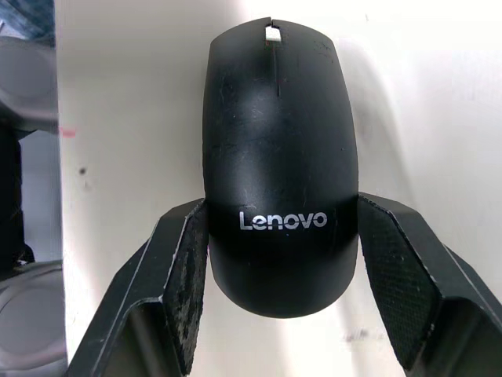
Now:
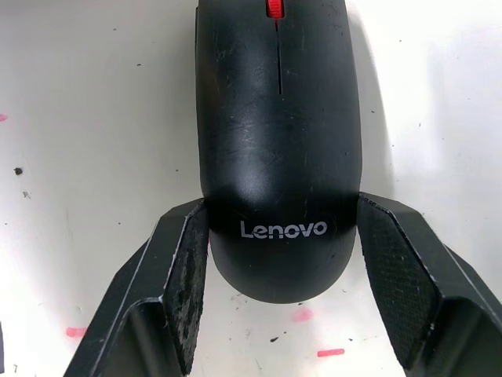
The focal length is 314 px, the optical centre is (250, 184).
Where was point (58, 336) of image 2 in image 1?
hidden
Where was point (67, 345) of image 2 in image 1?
hidden
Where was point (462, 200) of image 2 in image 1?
[406, 193]
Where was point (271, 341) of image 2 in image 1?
hidden
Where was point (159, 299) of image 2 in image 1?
on the gripper
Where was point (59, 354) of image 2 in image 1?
hidden
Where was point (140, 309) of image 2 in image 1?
on the gripper
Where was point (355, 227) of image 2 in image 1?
on the gripper
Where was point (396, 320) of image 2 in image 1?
on the gripper
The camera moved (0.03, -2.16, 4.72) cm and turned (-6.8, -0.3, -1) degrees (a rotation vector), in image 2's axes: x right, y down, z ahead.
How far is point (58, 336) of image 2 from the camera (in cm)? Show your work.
In image 1: hidden, so can't triangulate
Depth by eye: about 13.5 cm
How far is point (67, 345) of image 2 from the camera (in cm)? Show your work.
In image 1: hidden, so can't triangulate
Depth by eye: about 13.5 cm
